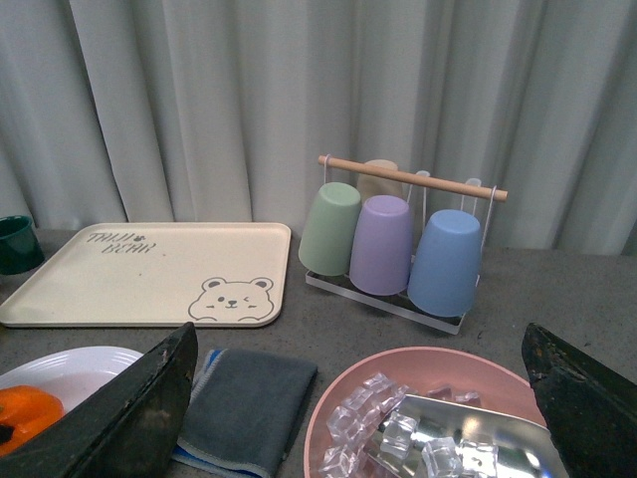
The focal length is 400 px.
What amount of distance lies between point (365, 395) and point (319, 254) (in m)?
0.220

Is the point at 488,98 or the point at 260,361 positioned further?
the point at 488,98

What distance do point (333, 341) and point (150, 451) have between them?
16.76 inches

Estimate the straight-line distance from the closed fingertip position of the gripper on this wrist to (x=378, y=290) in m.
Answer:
0.392

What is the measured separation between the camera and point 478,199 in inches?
19.95

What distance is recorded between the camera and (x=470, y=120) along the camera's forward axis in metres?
0.618

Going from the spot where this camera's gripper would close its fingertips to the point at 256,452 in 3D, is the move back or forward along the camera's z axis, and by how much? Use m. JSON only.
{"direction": "forward", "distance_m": 0.247}

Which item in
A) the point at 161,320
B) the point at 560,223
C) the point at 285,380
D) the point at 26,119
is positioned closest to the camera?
the point at 285,380

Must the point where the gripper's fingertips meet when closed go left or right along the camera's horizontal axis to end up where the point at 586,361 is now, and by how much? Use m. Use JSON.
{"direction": "right", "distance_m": 0.049}

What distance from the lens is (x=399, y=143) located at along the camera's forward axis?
626 mm

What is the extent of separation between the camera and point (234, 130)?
628 millimetres

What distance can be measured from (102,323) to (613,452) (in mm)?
558

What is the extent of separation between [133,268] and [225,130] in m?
0.261

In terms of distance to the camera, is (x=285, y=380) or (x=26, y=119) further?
(x=26, y=119)

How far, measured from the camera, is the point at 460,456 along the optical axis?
28.1 cm

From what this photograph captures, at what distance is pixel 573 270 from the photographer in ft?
2.068

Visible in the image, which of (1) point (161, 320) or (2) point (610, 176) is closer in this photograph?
(1) point (161, 320)

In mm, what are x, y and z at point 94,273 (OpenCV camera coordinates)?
(-352, 46, 615)

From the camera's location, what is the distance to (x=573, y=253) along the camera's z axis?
26.60 inches

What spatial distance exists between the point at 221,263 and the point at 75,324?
8.55 inches

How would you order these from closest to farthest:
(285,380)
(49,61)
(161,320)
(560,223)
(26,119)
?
1. (285,380)
2. (161,320)
3. (49,61)
4. (26,119)
5. (560,223)

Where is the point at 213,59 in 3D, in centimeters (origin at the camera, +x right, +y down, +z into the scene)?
(-15.0, -26.3, 56.1)

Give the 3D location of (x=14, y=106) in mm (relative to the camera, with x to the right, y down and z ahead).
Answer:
(-484, -219, 624)

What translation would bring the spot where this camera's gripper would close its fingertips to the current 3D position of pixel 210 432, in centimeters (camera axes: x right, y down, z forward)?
(-10.9, 15.4, 26.7)

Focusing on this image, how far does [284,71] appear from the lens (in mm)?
576

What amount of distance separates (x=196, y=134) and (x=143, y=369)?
59.3 cm

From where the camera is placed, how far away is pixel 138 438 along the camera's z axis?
0.243ft
